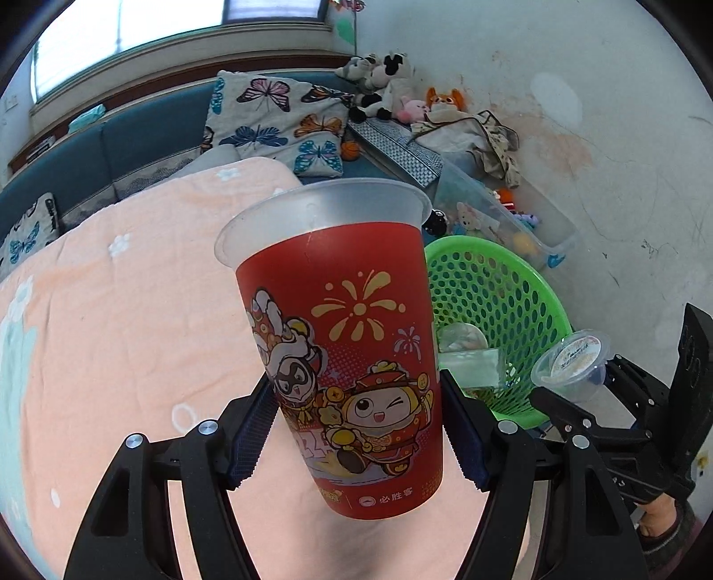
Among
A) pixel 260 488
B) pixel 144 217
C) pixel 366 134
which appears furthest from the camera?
pixel 366 134

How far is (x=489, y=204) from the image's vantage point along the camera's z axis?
62.2 centimetres

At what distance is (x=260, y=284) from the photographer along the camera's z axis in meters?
0.077

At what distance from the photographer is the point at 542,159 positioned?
648 mm

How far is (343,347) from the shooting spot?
7.5 cm

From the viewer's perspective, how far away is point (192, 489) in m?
0.047

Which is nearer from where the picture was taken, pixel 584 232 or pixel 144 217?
pixel 144 217

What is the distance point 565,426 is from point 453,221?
2.443 feet

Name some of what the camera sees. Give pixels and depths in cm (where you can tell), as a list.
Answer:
- peach blanket (112, 335)
- red printed cup (343, 357): 7.5 cm

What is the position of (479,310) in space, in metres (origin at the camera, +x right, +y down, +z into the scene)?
(0.220, 0.011, 0.452)

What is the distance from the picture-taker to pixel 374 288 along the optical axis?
7.5 cm

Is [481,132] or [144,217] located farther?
[481,132]

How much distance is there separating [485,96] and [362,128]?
54.1cm

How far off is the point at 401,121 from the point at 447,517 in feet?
3.888

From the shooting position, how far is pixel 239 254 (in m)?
0.077

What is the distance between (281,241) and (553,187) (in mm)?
951

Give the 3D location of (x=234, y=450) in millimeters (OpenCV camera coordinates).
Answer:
(-36, 43, 67)

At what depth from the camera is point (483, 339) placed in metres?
0.461
